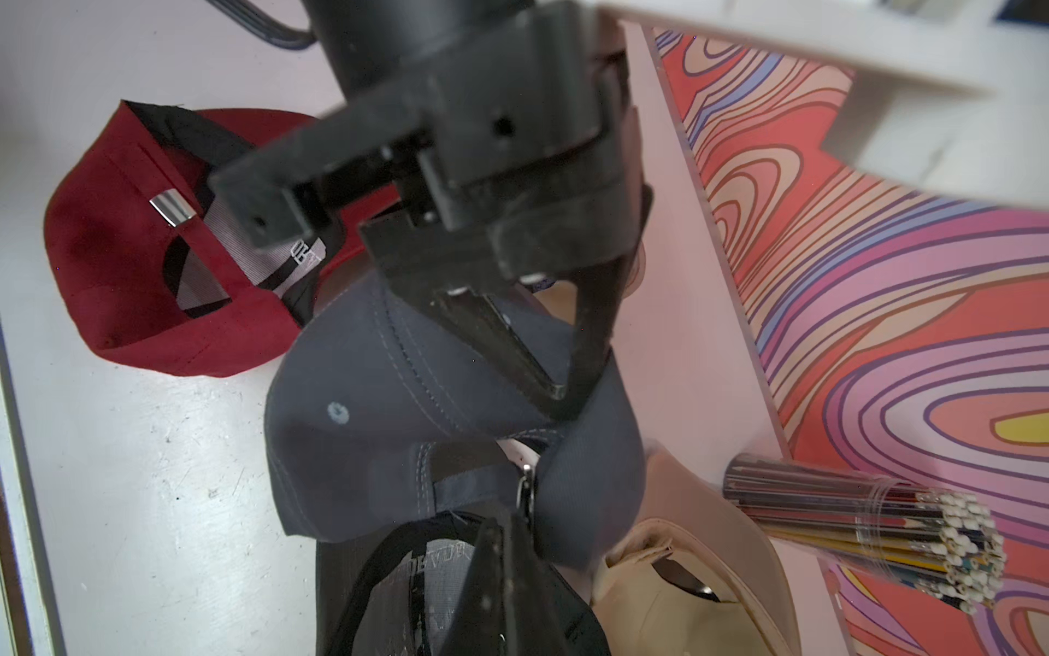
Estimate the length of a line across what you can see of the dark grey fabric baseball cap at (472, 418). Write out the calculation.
True size ≈ 14.0 cm
Edge pixels: (268, 398), (639, 436)
Size in the image = √((639 - 268)² + (436 - 398)²) = 373 px
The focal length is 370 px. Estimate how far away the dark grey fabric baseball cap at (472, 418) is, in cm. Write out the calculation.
Distance from the camera = focal length × true size / size in the image = 370 × 14.0 / 373 = 13.9 cm
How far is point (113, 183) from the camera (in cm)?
24.8
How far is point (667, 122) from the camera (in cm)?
51.1
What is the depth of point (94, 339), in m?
0.209
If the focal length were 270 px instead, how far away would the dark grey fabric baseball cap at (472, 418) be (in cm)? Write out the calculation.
Distance from the camera = focal length × true size / size in the image = 270 × 14.0 / 373 = 10.1 cm
